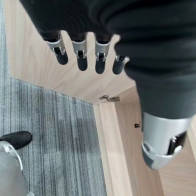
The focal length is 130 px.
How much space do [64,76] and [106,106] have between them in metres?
0.30

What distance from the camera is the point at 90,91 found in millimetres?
555

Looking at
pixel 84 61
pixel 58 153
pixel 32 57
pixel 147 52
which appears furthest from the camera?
pixel 58 153

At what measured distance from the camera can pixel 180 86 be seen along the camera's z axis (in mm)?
68

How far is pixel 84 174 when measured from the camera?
585 mm

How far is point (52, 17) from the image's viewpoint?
3.54 inches

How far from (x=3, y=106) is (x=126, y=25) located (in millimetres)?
586

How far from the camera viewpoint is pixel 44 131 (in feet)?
1.80

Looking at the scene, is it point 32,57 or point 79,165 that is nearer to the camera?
point 32,57

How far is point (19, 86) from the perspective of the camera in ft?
1.82

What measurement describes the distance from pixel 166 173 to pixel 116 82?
1.977ft

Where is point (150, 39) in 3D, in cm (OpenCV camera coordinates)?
(2.5, -2.8, 6.6)

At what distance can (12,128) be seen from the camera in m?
0.49

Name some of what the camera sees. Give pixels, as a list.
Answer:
- hinge [107,98]

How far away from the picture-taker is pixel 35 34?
1.046 ft

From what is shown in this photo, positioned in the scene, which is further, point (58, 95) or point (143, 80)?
point (58, 95)

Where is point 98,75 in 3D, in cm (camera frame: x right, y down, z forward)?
(0.1, -7.8, 44.0)

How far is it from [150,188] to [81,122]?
498 millimetres
